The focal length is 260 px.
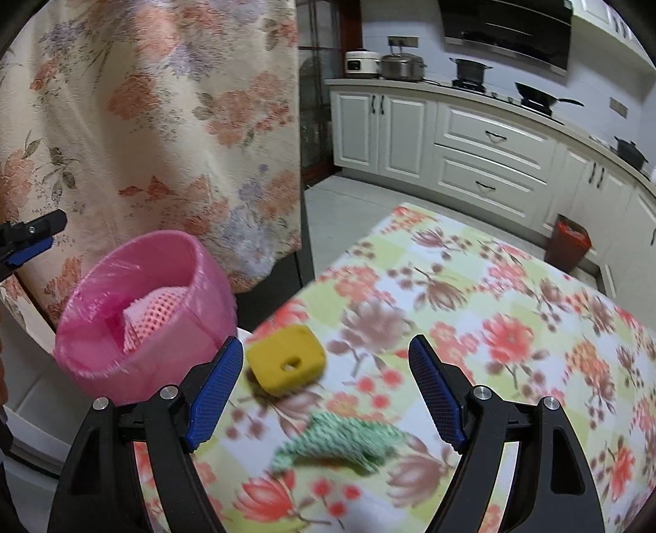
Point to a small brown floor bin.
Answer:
(571, 244)

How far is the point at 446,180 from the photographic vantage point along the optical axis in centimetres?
145.9

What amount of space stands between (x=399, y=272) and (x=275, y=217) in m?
0.36

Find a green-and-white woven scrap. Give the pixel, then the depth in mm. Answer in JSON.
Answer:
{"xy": [341, 443], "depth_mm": 161}

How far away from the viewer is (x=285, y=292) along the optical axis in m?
0.79

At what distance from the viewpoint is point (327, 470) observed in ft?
0.56

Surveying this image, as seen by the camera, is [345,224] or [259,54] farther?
[345,224]

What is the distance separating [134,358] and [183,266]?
203 millimetres

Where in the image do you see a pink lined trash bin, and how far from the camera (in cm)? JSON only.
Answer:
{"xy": [206, 299], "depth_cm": 24.0}

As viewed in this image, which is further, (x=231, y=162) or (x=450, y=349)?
(x=231, y=162)

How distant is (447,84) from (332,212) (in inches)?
46.44

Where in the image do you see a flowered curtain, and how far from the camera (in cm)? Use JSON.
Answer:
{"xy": [147, 101], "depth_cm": 23.9}

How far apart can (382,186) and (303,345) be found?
5.863 ft

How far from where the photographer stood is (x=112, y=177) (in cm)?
27.6

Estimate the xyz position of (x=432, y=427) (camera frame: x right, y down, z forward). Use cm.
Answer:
(9.5, 14.4, 18.8)

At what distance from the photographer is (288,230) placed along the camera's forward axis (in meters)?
0.65

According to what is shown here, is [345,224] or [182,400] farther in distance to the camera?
[345,224]

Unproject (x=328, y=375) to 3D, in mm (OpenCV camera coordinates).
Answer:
(1, 106, 238)

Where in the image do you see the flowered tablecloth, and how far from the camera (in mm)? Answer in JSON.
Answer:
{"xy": [514, 316], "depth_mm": 264}

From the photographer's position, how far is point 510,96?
1.14 meters

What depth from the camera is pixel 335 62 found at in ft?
5.44

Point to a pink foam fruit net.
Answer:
(155, 310)

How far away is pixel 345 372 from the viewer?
239mm
